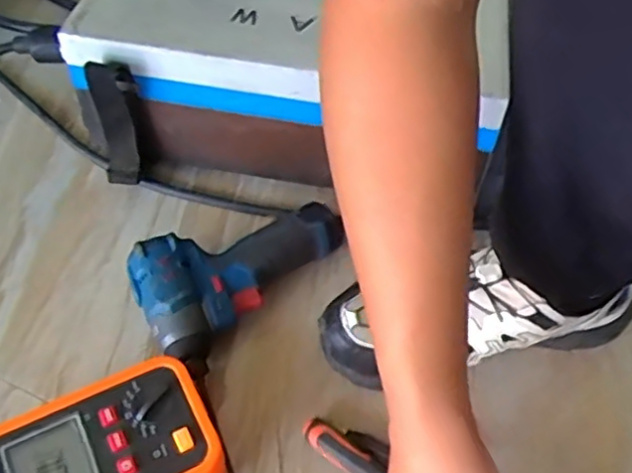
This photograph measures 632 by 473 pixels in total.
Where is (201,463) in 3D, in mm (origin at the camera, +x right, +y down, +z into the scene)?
(-78, 155, 445)

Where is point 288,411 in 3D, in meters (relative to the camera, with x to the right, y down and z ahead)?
(-0.022, 0.144, 0.535)

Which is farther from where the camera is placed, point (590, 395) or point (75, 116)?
point (75, 116)

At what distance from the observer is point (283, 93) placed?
0.580m

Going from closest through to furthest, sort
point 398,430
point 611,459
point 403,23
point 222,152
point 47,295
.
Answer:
point 403,23 → point 398,430 → point 611,459 → point 47,295 → point 222,152

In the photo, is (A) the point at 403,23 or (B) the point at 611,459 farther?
(B) the point at 611,459

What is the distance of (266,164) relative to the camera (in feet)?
2.169

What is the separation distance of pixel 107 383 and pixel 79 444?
0.153 ft

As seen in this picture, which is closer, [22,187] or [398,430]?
[398,430]

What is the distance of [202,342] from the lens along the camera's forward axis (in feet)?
1.744

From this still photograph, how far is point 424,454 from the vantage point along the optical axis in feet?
1.114

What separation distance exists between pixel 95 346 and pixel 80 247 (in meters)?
0.111

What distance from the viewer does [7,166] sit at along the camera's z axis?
2.286 feet

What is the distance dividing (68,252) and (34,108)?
21.9 centimetres

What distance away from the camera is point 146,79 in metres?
0.596

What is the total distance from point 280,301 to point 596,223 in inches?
11.82

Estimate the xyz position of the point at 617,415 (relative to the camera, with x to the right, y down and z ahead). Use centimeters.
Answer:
(25.3, 15.1, 54.8)

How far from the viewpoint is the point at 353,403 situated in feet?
1.771

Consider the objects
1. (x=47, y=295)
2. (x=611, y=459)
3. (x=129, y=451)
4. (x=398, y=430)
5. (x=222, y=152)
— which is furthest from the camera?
(x=222, y=152)

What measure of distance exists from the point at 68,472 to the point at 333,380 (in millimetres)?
219

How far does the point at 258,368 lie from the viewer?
1.852 ft

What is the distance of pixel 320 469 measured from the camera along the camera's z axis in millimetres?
512

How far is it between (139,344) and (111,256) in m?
0.102
